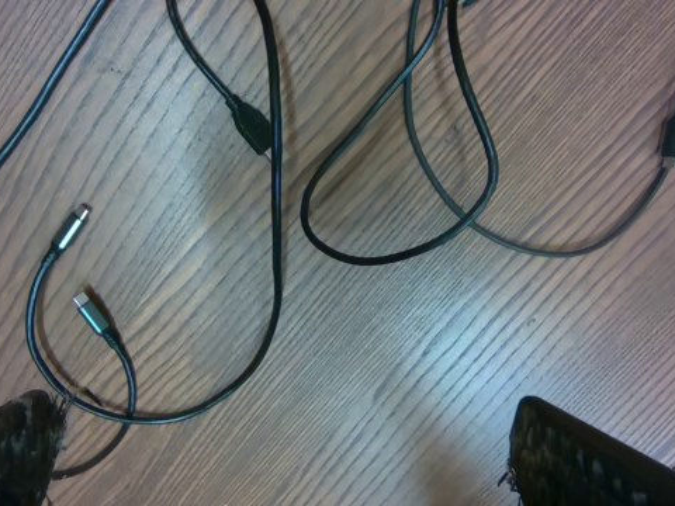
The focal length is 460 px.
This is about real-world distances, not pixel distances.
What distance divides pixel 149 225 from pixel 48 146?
0.241 ft

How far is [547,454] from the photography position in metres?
0.088

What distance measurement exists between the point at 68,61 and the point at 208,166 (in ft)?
0.316

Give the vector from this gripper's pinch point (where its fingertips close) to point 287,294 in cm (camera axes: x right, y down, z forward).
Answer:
(-2.4, -0.7, 20.3)

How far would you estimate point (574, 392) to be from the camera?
13.78 inches

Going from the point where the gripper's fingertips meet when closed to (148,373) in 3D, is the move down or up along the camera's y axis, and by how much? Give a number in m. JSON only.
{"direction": "down", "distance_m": 0.047}

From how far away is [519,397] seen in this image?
345mm

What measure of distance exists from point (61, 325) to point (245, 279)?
0.124 m

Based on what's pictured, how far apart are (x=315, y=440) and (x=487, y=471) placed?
13.6cm

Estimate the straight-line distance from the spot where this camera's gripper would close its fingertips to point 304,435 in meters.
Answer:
0.253

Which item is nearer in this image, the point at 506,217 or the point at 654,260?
the point at 506,217

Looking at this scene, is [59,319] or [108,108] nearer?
[108,108]

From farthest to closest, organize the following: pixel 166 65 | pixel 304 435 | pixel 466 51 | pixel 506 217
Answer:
pixel 304 435
pixel 506 217
pixel 466 51
pixel 166 65

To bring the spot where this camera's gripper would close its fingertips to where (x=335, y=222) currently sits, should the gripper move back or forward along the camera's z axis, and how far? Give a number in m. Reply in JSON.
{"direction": "forward", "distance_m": 0.195}

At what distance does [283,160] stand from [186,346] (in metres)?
0.138

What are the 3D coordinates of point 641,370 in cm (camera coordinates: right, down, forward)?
(22.0, 8.5, 35.3)

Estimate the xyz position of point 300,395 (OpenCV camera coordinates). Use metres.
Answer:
(-0.027, 0.100, 0.318)

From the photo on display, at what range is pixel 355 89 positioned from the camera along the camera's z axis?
0.886ft

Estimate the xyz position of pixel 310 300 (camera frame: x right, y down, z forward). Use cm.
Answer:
(-1.9, 3.1, 30.1)

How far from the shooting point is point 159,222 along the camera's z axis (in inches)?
10.73

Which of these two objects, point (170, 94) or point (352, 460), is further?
point (352, 460)

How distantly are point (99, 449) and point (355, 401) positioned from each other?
0.607 feet

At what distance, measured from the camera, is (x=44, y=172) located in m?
0.254

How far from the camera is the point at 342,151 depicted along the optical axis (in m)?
0.276

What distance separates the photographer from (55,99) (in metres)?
0.245

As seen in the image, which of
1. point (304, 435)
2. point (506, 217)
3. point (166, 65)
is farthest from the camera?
point (304, 435)

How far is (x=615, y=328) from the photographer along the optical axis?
0.340 meters
